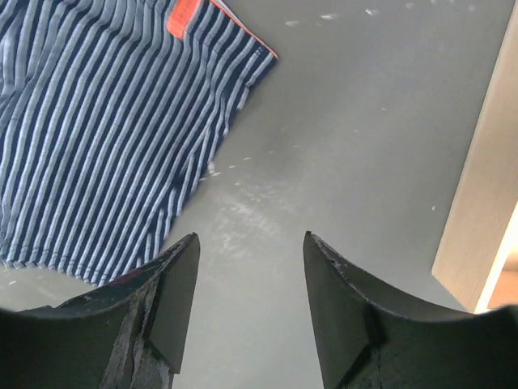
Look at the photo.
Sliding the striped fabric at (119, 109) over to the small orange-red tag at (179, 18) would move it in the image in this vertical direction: up.
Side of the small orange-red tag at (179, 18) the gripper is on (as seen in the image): right
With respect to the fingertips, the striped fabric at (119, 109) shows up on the left side of the frame.
